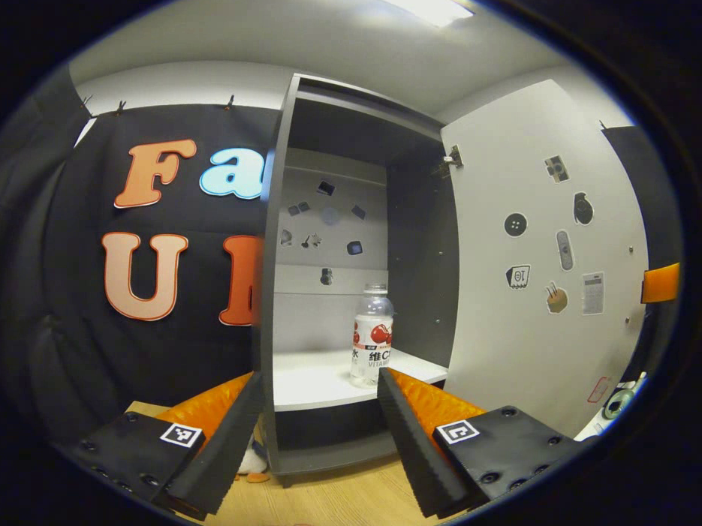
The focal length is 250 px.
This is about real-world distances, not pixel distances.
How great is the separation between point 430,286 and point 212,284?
0.588 m

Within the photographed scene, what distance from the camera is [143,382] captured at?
0.480 m

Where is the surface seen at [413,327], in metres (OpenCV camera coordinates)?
(0.153, 0.174, 0.546)

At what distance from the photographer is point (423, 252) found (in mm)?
551

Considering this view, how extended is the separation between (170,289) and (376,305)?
0.595m

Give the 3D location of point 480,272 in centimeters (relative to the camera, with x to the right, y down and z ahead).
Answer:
(23.5, 1.9, 38.8)

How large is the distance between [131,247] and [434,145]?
93.0 centimetres

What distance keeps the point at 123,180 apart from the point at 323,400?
96.6 cm

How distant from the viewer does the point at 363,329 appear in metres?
0.372

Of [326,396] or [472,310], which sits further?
[472,310]

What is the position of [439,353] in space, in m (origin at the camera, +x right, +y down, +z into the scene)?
(0.194, 0.215, 0.453)

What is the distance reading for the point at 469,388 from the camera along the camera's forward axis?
349 mm

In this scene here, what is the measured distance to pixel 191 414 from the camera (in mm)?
72

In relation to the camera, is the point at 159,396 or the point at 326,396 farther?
the point at 159,396

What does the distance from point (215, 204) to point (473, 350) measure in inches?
32.07

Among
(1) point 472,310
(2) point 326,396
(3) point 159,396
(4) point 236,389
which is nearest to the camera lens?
(4) point 236,389

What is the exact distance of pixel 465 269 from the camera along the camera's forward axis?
0.423 metres

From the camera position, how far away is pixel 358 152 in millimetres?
624

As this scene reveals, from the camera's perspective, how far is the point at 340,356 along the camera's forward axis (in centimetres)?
53.3

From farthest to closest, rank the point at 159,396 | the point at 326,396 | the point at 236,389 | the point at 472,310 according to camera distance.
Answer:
the point at 159,396 > the point at 472,310 > the point at 326,396 > the point at 236,389

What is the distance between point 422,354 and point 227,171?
86.4 cm

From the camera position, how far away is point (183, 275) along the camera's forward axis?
0.578 m

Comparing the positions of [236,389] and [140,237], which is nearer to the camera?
[236,389]
